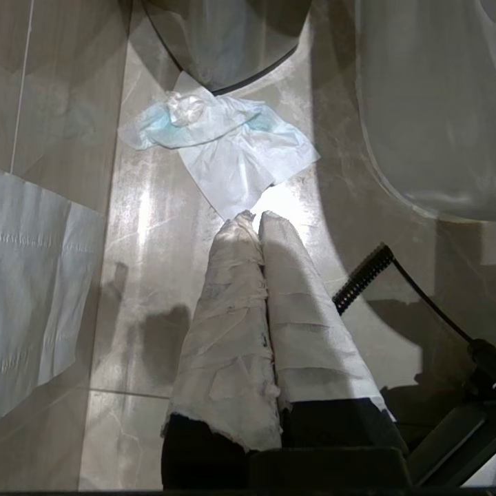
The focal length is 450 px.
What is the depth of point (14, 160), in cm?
36.2
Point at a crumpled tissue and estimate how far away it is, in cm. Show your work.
Position in the image: (220, 138)
Opposite edges: (192, 178), (252, 100)
Apparent size = sqrt((252 - 192)^2 + (178 - 100)^2) = 98 px
Actual size ≈ 14.0 cm
Distance = focal length * actual size / apparent size = 450 * 14.0 / 98 = 64.3 cm
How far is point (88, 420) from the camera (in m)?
0.630
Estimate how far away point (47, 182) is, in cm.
42.8
